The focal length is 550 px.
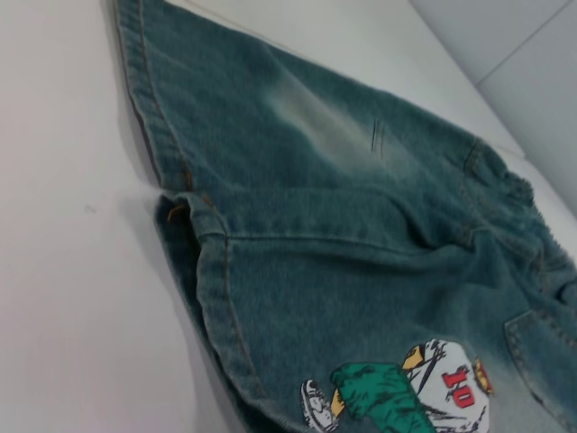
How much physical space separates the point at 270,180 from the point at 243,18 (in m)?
0.216

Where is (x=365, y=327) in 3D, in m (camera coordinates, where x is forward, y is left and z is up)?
(0.307, -0.046, -0.060)

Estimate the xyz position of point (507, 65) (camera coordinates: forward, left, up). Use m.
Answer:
(1.003, -0.406, 0.279)

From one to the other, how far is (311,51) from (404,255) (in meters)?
0.279

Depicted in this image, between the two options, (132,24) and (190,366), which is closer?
(190,366)

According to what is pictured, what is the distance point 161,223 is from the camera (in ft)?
0.879

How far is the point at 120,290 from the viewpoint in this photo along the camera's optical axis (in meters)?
0.230

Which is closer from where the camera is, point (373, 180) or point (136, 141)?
point (136, 141)

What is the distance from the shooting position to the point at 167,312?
23.8 centimetres

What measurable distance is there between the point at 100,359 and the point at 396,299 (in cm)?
19.5

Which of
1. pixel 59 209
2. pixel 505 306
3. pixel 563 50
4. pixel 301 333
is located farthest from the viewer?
pixel 563 50

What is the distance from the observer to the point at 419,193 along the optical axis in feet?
1.327

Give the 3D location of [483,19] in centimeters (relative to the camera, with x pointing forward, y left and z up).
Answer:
(103.3, -37.4, 37.4)

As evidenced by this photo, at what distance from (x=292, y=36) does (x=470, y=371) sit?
1.180 feet

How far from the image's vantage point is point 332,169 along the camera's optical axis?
0.411 metres

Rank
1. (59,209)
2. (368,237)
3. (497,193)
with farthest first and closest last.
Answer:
(497,193)
(368,237)
(59,209)

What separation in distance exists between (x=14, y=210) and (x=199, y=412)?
0.110 metres

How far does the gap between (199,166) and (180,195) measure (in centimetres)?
4.0

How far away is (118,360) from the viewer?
0.209 meters

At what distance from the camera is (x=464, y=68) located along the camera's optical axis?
105.5cm

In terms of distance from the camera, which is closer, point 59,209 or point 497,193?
point 59,209

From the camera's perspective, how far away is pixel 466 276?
0.404 meters

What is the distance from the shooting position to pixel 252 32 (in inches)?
19.24
